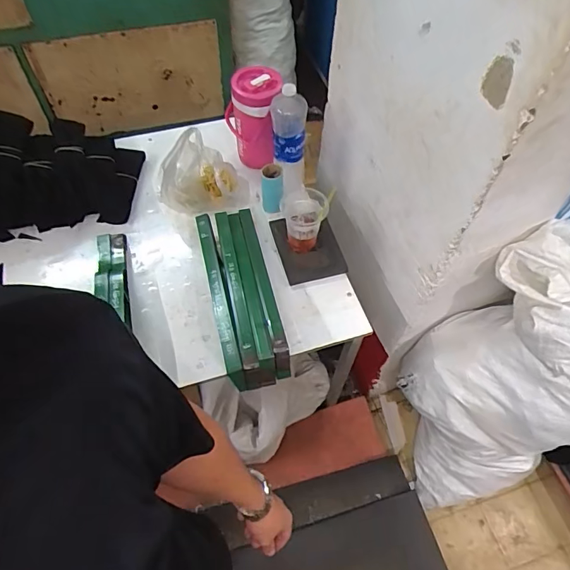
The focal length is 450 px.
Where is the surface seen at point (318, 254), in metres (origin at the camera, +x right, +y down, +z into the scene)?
(0.085, -0.076, 1.154)

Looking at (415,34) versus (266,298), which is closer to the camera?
(415,34)

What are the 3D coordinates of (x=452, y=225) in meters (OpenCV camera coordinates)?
(0.337, -0.119, 0.913)

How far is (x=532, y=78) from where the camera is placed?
0.61 m

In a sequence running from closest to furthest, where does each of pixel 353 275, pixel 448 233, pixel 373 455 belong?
1. pixel 448 233
2. pixel 353 275
3. pixel 373 455

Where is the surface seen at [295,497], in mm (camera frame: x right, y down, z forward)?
(33, 673, 1434)

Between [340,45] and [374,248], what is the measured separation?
1.647 ft

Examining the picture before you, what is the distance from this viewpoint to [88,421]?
0.22m

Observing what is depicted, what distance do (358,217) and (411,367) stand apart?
0.45m

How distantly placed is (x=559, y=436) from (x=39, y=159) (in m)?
1.38

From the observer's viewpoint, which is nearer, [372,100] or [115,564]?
[115,564]

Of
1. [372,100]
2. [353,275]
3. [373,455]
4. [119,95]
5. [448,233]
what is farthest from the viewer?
[119,95]

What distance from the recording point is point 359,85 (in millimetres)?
1062

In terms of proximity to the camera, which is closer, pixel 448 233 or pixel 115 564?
pixel 115 564

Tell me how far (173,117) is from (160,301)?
1434 millimetres

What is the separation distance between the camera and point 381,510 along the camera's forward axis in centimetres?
141.6

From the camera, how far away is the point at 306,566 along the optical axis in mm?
1335

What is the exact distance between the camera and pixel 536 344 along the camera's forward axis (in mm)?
935

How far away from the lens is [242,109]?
3.864 feet

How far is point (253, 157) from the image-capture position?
49.99 inches

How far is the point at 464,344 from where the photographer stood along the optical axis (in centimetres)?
115.9

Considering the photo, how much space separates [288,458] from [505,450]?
0.71m

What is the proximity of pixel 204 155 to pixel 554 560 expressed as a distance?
1653 millimetres
